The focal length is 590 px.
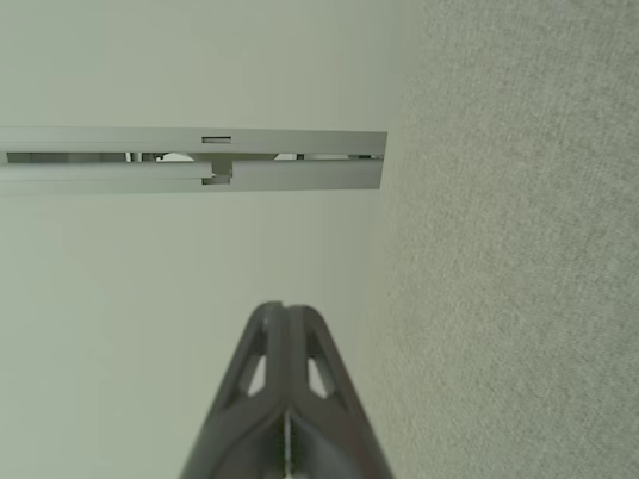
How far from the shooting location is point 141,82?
636 millimetres

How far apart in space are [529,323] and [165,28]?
0.53 metres

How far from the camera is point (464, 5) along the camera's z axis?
281mm

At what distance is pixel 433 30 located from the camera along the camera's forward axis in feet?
1.05

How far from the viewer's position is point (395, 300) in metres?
0.37

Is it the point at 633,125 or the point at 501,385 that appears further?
the point at 501,385

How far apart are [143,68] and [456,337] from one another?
0.48 m

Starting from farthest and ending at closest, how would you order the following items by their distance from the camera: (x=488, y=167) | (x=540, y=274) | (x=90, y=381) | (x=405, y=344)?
(x=90, y=381) > (x=405, y=344) > (x=488, y=167) > (x=540, y=274)

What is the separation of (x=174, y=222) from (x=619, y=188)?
590mm

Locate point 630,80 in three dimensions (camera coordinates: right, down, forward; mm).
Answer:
(87, -44, 175)

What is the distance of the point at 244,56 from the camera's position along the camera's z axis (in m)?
0.65

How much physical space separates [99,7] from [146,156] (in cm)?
16.4

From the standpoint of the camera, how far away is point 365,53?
0.68 m

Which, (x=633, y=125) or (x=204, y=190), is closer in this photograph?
(x=633, y=125)

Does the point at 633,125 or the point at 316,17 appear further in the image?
the point at 316,17

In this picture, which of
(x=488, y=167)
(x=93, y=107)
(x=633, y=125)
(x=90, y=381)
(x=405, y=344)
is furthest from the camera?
(x=90, y=381)

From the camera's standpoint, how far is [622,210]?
0.580ft

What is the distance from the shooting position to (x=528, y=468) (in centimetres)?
22.3

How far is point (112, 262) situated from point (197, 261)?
4.11 inches

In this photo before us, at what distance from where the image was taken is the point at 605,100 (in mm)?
185

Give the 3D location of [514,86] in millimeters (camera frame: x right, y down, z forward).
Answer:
(74, -58, 235)

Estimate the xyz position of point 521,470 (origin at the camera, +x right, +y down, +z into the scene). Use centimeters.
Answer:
(7.7, 8.8, 22.8)

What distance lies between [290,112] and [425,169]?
0.39 m
